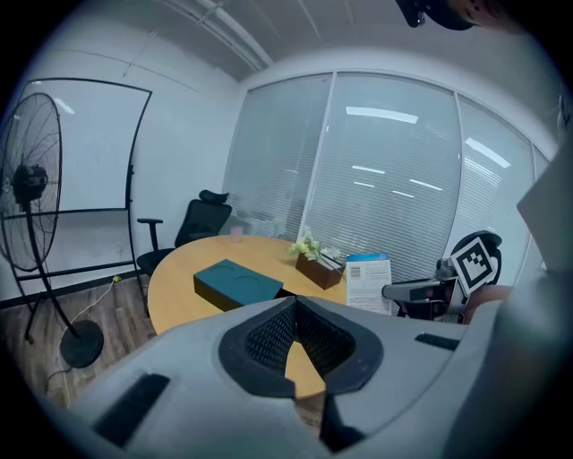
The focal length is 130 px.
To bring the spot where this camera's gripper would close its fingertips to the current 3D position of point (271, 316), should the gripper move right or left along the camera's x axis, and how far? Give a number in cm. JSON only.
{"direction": "left", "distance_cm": 2.0}

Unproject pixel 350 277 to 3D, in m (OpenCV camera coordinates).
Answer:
(0.117, 0.092, 0.241)

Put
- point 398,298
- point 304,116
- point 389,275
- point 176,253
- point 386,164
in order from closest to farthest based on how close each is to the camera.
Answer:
1. point 398,298
2. point 389,275
3. point 176,253
4. point 386,164
5. point 304,116

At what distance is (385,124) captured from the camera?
2.353 feet

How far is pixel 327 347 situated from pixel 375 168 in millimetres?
1055

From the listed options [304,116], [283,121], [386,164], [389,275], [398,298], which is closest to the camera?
[398,298]

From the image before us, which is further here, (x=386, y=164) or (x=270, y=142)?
(x=270, y=142)

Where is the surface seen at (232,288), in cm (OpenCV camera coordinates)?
(-15.7, 16.0, 33.8)

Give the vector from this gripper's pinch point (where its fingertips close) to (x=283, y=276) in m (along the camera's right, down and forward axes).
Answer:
(-0.036, 0.154, 0.469)

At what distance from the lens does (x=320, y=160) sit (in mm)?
966

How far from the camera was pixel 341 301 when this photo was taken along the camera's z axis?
1.577ft

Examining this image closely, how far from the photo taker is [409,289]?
16.7cm

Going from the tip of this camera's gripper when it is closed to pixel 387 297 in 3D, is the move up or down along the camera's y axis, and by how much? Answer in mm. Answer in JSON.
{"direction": "down", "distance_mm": 66}

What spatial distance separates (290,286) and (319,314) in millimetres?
474

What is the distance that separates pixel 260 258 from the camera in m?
0.69

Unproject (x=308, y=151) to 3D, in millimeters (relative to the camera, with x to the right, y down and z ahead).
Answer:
(152, -644, 1011)

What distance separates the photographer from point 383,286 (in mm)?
209

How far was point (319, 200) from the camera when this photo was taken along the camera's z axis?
100.7cm

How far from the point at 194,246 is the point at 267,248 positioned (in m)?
0.42

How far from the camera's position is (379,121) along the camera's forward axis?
73.4 centimetres

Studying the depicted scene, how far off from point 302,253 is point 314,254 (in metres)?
0.07

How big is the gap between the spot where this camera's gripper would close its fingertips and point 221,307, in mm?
330

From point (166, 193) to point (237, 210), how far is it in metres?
0.78

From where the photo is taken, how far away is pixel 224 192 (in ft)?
4.89

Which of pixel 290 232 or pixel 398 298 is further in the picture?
pixel 290 232

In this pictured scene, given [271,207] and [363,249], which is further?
[271,207]

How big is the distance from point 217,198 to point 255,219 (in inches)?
18.93
